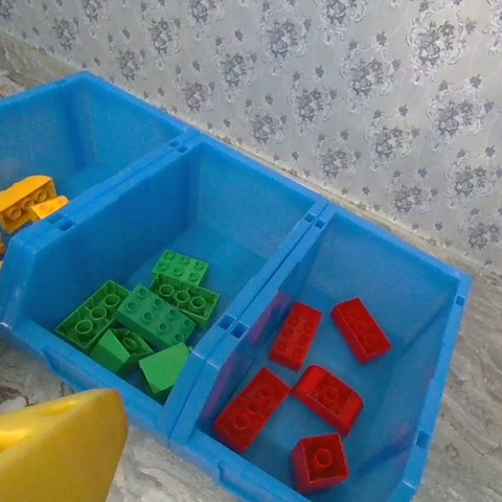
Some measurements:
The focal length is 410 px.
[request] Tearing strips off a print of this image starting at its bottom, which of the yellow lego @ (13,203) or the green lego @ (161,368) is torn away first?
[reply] The green lego.
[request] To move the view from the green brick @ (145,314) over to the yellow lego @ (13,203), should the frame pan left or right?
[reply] Left.
